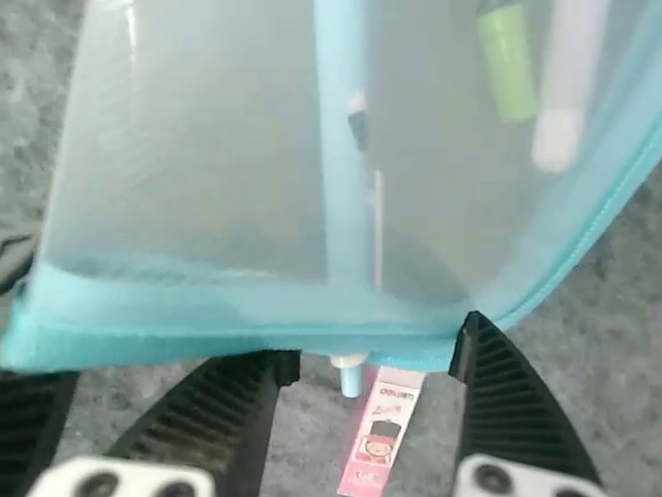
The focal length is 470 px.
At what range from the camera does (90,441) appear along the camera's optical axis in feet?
0.599

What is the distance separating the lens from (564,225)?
146 millimetres

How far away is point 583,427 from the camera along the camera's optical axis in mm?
176

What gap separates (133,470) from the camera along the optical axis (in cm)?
7.5

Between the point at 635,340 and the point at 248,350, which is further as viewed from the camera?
the point at 635,340

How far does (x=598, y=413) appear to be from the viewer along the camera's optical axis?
0.570 ft

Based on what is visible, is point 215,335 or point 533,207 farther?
point 533,207

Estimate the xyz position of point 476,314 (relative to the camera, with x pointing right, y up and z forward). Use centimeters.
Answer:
(4.1, -1.9, 12.8)

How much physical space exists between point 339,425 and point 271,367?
0.082 metres

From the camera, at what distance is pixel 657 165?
141mm

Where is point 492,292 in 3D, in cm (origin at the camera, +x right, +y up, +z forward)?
(5.3, -1.6, 15.0)

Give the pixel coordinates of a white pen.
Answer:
(565, 84)

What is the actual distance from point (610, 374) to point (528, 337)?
35 millimetres

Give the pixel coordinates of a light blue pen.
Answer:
(340,155)

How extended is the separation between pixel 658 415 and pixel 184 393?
0.174 meters

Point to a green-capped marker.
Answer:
(506, 62)

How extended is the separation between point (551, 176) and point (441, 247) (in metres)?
0.039

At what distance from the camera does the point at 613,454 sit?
0.591ft

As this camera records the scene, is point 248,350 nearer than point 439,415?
Yes

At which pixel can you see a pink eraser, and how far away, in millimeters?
[378, 435], 162 millimeters

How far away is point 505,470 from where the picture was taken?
0.079 m
